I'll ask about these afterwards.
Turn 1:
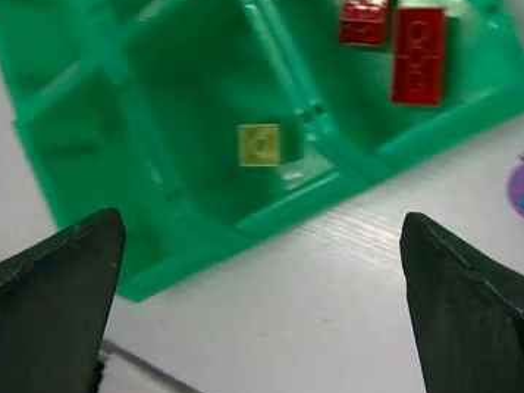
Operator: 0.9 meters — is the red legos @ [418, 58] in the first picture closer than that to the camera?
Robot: Yes.
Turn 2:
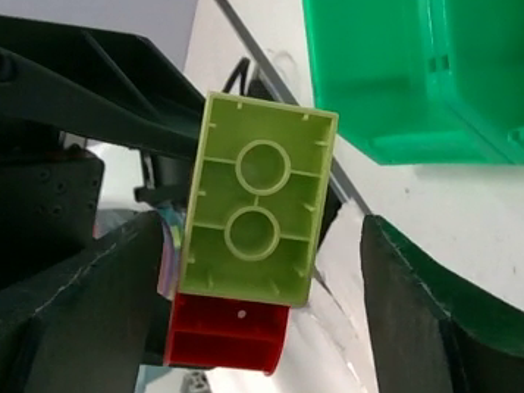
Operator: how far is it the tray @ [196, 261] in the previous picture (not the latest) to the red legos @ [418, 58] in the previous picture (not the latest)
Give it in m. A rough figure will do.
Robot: 0.23 meters.
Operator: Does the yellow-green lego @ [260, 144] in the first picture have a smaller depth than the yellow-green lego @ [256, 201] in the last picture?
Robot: No.
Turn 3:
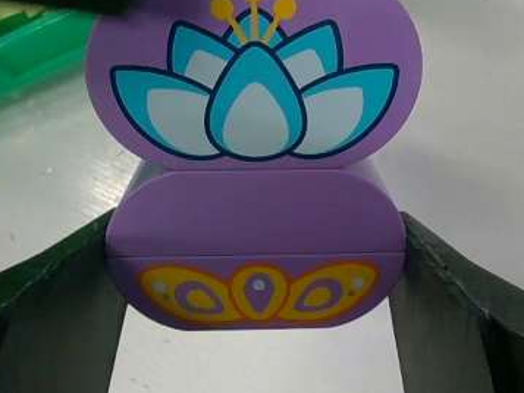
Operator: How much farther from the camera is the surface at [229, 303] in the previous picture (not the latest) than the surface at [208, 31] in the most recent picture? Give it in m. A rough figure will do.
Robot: 0.06 meters.
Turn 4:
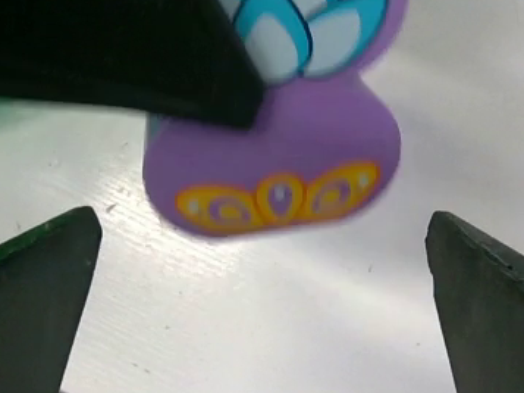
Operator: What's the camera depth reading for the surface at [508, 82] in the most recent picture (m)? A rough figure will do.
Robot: 0.28 meters.
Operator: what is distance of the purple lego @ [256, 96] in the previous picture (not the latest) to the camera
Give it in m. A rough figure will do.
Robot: 0.11 meters.
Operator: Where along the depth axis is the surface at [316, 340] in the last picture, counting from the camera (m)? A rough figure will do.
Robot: 0.31 meters.
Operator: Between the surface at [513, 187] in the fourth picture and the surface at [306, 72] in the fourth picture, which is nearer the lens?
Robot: The surface at [306, 72] in the fourth picture.
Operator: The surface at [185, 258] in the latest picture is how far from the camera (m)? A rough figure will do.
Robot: 0.32 meters.
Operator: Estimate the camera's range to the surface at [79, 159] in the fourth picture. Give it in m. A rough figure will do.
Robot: 0.33 meters.
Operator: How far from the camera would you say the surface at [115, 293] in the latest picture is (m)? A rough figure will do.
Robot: 0.33 meters.
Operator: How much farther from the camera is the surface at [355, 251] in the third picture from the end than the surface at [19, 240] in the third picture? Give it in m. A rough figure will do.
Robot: 0.16 meters.
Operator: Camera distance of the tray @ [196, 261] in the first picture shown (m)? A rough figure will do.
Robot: 0.46 meters.
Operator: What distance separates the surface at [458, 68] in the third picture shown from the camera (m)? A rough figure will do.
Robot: 0.28 meters.
